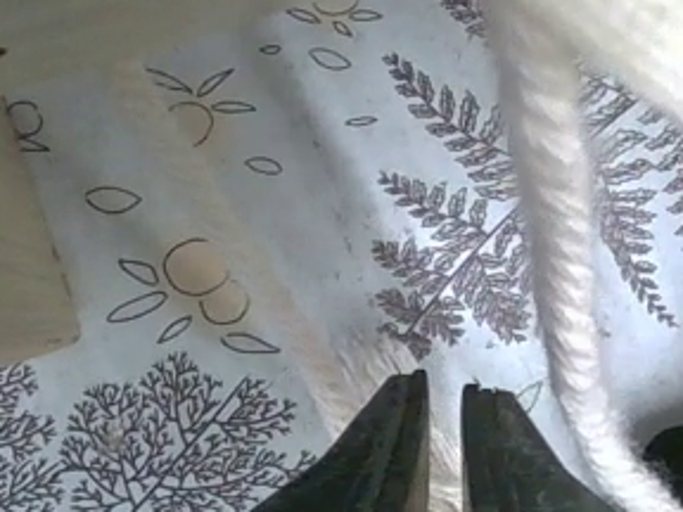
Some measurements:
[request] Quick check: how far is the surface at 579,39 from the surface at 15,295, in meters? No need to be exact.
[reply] ~0.10 meters
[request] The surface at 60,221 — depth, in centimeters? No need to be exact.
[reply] Estimated at 18 centimeters.
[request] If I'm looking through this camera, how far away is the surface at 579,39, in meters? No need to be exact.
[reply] It's 0.06 meters away.
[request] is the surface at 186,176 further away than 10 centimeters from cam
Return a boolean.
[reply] True
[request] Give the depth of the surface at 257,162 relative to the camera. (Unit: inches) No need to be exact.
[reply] Close to 7 inches.
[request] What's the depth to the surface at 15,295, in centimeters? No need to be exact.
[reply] Roughly 14 centimeters from the viewpoint.
